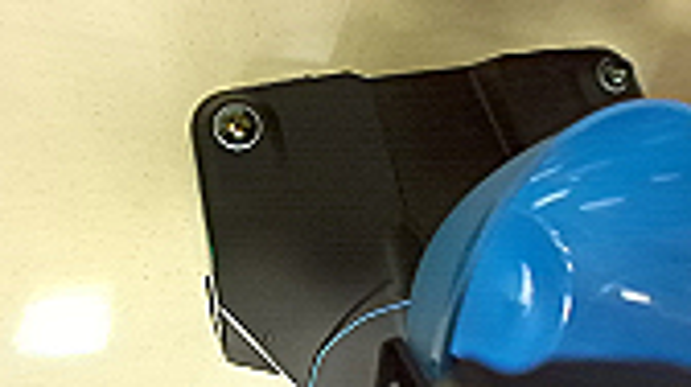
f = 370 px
Who's closer to the camera, pixel (302, 174) or pixel (573, 158)?
pixel (573, 158)
Depth of pixel (174, 170) from the viewer? Measure in centimeters. Leave out the unit.
70.8
What's the distance to pixel (359, 121) from the camera position? Measure in centimeters. Leave out the unit.
45.1
